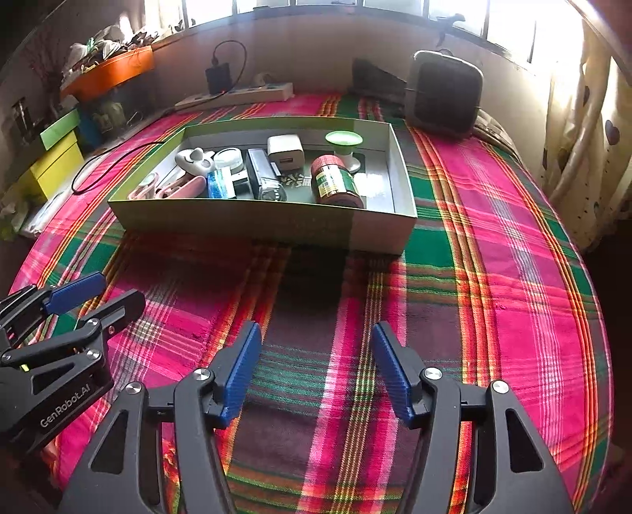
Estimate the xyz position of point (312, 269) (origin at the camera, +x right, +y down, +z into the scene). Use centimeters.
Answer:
(-0.2, 0.2, 15.0)

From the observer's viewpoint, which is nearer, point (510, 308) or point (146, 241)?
point (510, 308)

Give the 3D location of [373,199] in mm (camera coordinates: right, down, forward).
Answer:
(48, -53, 189)

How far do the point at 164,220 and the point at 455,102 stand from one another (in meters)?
0.388

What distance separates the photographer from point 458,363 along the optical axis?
111 mm

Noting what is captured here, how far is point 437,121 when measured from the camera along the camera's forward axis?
0.285 m

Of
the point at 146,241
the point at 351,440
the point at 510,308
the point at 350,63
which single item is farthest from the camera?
the point at 350,63

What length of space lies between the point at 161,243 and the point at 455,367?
21.9cm

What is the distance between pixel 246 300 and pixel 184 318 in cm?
4.1

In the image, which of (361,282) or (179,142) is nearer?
(361,282)

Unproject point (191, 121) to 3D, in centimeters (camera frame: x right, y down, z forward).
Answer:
(-22.8, -26.7, 34.9)

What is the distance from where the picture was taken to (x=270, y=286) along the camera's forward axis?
143 millimetres

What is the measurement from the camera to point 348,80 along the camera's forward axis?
0.410 m

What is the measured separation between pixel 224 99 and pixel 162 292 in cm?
43.0

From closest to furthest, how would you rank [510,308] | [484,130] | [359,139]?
[510,308]
[359,139]
[484,130]

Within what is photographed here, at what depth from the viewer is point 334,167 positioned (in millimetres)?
161

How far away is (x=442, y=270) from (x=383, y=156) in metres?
0.143

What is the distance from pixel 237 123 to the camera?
0.229 m

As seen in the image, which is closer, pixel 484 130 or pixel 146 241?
pixel 146 241

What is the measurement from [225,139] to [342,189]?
0.608 feet

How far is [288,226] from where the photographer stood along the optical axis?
0.484 ft

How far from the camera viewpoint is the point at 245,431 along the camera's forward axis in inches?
3.68

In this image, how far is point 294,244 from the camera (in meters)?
0.161
